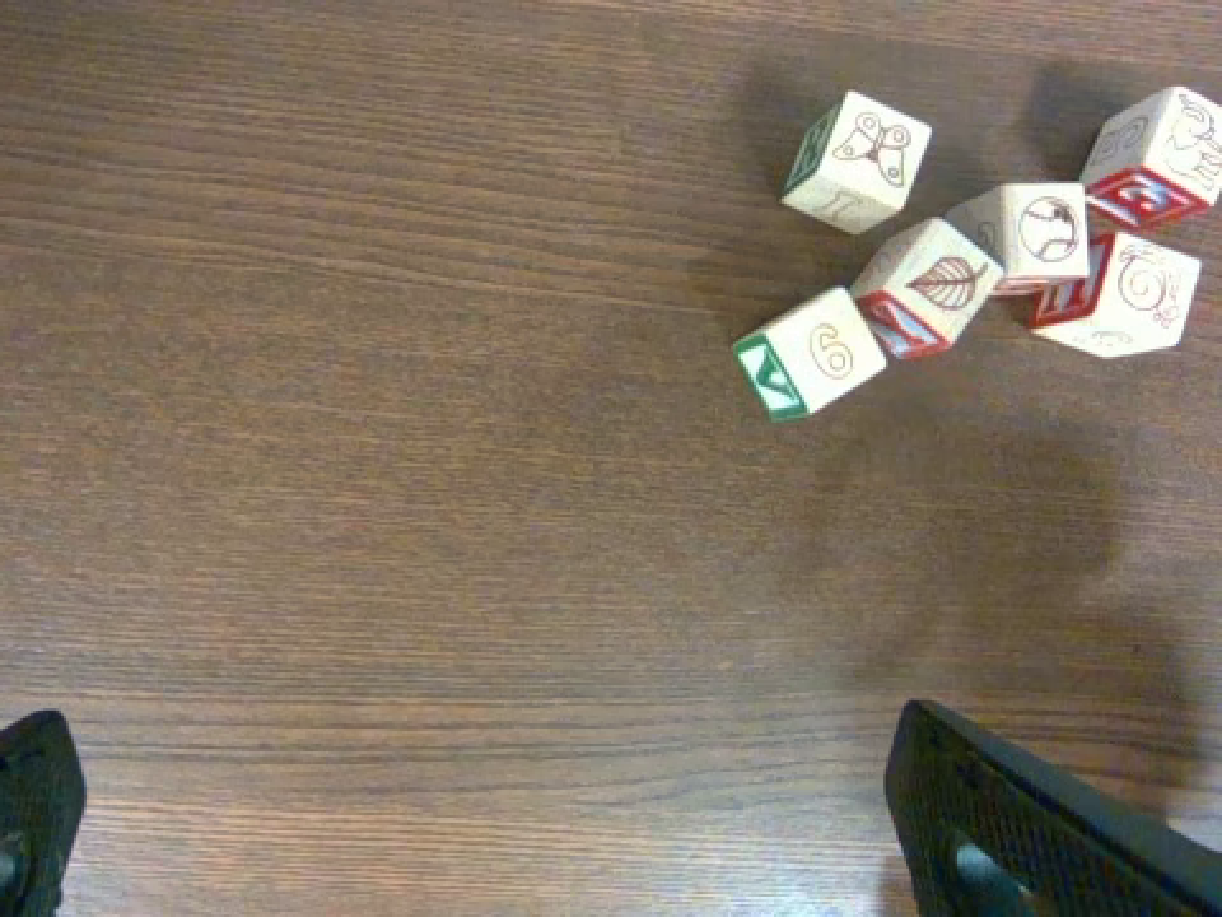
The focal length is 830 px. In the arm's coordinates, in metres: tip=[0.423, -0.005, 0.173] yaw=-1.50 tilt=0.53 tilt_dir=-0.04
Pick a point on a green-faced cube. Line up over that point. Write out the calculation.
Green-faced cube: at (808, 355)
Spot straight below the gripper: (452, 598)
Error right in the image ≈ 0.109 m
Error up in the image ≈ 0.078 m
Image right, in the arm's axes = (cos(yaw), sin(yaw)) = (cos(-1.50), sin(-1.50)) = (0.071, -0.997)
Image up, in the arm's axes = (-sin(yaw), cos(yaw)) = (0.997, 0.071)
Move = error right * image right + error up * image up = 0.109 * (0.071, -0.997) + 0.078 * (0.997, 0.071) = (0.086, -0.103) m
Goal = tip + move = (0.423, -0.005) + (0.086, -0.103) = (0.509, -0.108) m
Distance to move = sqrt(0.086^2 + (-0.103)^2) = 0.134 m
Lined up to begin with (within 0.02 m)? 0.134 >= 0.02, so no
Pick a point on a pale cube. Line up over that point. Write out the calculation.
Pale cube: at (1118, 314)
Spot straight below the gripper: (452, 598)
Error right in the image ≈ 0.213 m
Error up in the image ≈ 0.094 m
Image right, in the arm's axes = (cos(yaw), sin(yaw)) = (cos(-1.50), sin(-1.50)) = (0.071, -0.997)
Image up, in the arm's axes = (-sin(yaw), cos(yaw)) = (0.997, 0.071)
Move = error right * image right + error up * image up = 0.213 * (0.071, -0.997) + 0.094 * (0.997, 0.071) = (0.109, -0.206) m
Goal = tip + move = (0.423, -0.005) + (0.109, -0.206) = (0.532, -0.211) m
Distance to move = sqrt(0.109^2 + (-0.206)^2) = 0.233 m
Lined up to begin with (within 0.02 m)? 0.233 >= 0.02, so no
